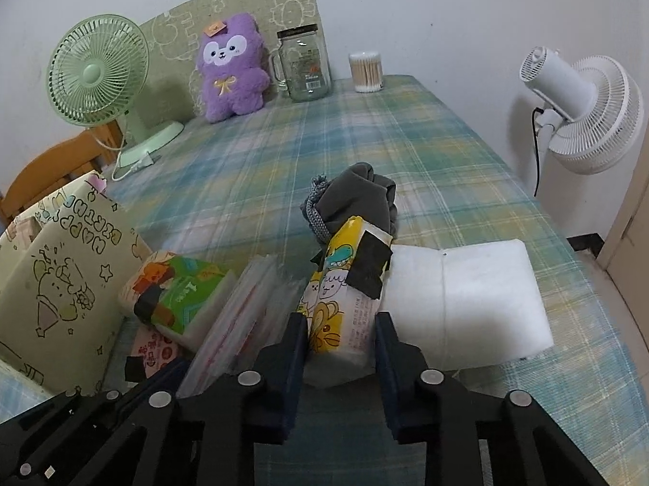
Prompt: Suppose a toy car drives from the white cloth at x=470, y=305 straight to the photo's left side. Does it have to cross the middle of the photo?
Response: yes

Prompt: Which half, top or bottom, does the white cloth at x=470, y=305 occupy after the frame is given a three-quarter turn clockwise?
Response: top

